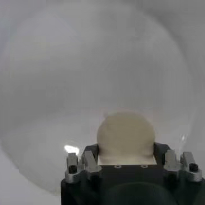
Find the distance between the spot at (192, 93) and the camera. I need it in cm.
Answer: 29.9 centimeters
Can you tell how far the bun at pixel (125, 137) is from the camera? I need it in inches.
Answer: 8.7 inches
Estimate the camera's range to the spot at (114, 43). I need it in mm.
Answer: 294 millimeters
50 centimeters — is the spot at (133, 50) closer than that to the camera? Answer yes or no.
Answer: yes
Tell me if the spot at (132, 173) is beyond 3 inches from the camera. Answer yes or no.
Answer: yes
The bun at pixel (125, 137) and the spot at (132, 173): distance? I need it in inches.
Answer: 2.9 inches
